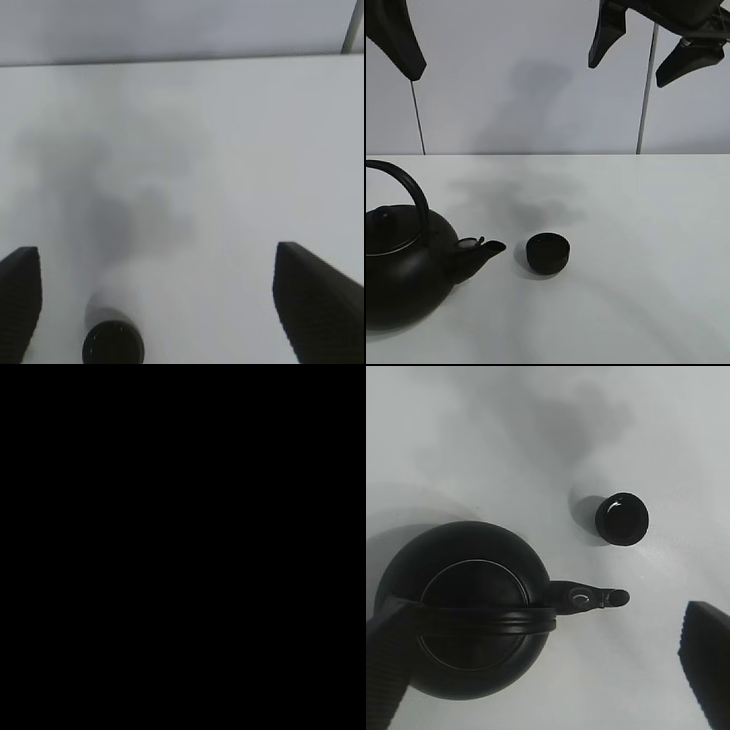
> Distance of the teacup at 112,342 from the lens in cm? Answer in JSON.
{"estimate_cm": 35.6}
> What planar move lines the claw up with the teacup at 112,342, no forward motion in cm? Answer in JSON. Use signs: + is right and down.
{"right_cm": -3.0, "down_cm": 17.5}
